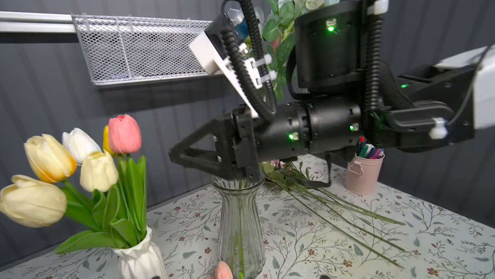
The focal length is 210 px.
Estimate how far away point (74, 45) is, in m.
0.43
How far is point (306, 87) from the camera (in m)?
0.20
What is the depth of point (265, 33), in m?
0.36
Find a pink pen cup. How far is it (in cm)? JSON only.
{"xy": [362, 174], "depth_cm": 62.7}
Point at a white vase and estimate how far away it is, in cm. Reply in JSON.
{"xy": [141, 265], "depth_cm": 29.2}
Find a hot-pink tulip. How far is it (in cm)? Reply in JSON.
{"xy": [122, 128], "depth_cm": 23.0}
